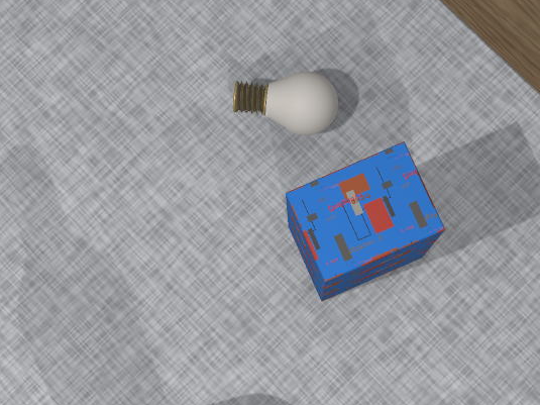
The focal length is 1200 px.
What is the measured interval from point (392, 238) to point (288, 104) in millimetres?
178

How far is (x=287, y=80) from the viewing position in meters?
0.934

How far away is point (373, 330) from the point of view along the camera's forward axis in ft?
3.081

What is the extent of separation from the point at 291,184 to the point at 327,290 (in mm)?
127

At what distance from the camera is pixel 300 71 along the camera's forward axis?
3.199ft

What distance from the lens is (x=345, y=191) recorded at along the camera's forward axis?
2.621 feet

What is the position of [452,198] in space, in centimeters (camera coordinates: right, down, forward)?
(14.5, -0.3, 95.5)

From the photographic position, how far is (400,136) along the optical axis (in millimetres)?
964

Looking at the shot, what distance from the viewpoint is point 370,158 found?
2.632 ft

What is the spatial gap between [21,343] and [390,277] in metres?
0.295

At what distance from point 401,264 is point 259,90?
0.570 ft

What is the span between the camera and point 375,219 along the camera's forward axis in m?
0.795

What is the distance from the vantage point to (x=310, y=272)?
91.8 cm

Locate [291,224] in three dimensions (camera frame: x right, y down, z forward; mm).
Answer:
(16, 17, 899)

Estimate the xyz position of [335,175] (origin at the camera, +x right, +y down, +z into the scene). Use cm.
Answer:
(4.4, -1.8, 80.1)

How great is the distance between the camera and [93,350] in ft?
3.091
